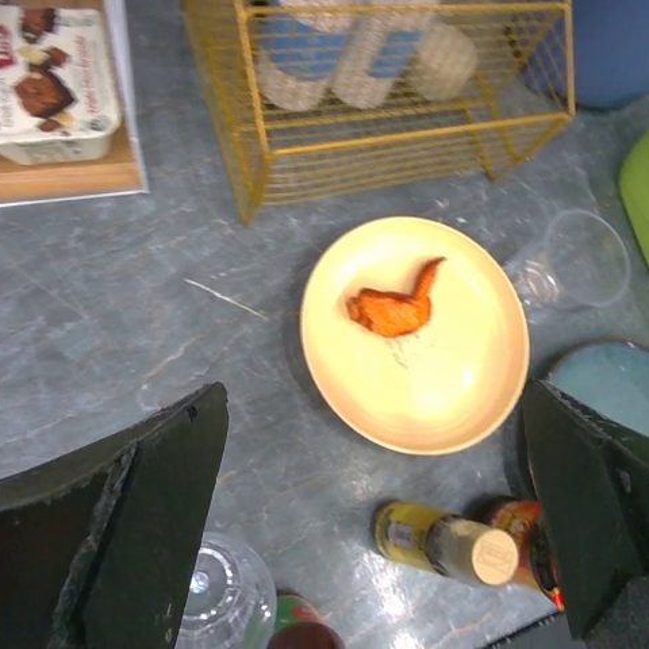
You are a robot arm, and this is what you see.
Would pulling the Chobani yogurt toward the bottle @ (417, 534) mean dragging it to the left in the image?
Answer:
No.
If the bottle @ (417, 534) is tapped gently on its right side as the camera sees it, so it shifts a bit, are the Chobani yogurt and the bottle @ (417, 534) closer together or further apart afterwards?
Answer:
Closer together.
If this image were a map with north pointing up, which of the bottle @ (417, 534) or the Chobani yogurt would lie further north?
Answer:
The Chobani yogurt.
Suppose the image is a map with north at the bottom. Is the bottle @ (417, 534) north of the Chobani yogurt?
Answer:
Yes.
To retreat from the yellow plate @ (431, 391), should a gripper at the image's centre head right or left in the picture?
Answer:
Left.
